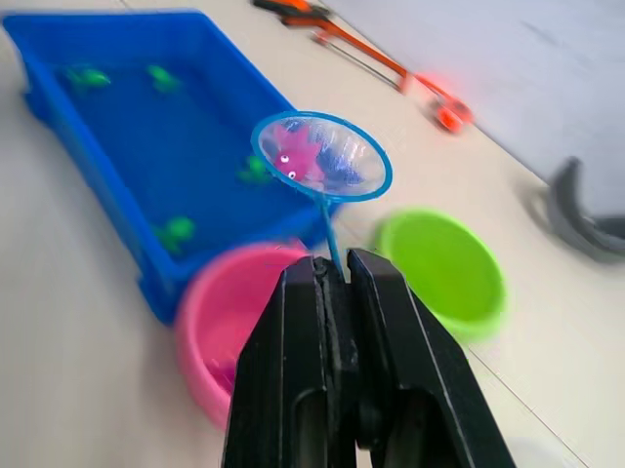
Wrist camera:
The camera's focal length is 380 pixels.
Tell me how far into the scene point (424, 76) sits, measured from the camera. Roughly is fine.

In this image, the depth of point (424, 76) is roughly 27 inches.

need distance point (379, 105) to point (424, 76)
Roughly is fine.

The distance from point (379, 105) to point (424, 76) is 7 inches.

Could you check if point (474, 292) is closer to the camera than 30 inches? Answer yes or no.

Yes.

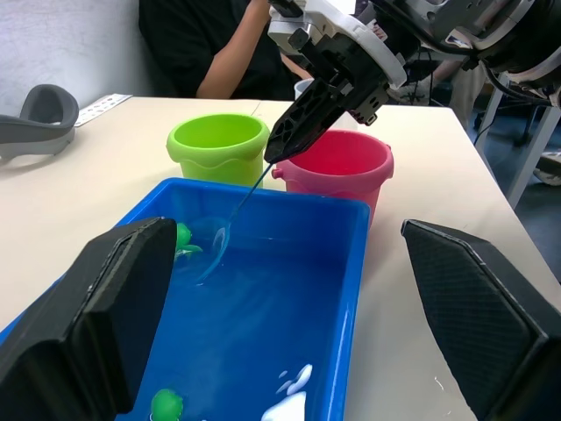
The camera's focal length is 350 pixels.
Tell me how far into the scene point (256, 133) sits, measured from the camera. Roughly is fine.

In this image, the depth of point (256, 133) is roughly 16 inches.

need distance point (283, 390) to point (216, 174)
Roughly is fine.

The distance from point (283, 390) to point (216, 174) is 9 inches.

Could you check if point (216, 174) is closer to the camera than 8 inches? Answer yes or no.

No.

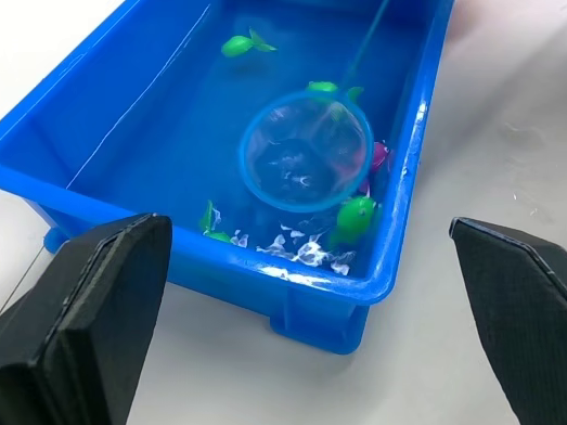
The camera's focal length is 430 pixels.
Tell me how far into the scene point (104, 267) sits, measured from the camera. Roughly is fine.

In this image, the depth of point (104, 267) is roughly 3 inches.

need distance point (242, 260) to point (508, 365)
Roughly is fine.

The distance from point (242, 260) to point (508, 365) is 4 inches.

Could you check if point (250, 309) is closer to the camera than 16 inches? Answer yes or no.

Yes.

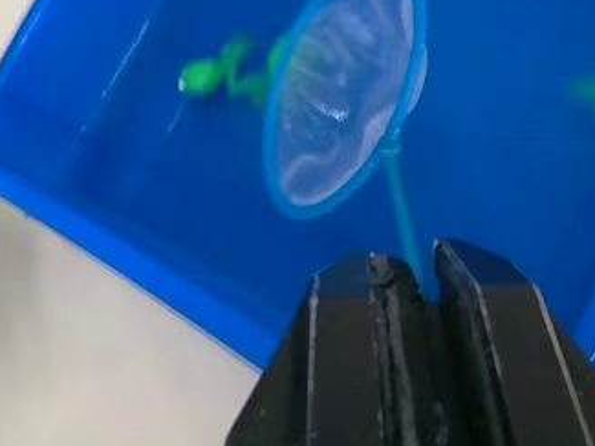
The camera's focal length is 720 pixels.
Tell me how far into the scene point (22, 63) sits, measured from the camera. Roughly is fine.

In this image, the depth of point (22, 63) is roughly 13 inches.

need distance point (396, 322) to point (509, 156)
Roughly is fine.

The distance from point (396, 322) to point (509, 156) is 7 inches.

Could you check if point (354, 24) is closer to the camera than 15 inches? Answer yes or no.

Yes.

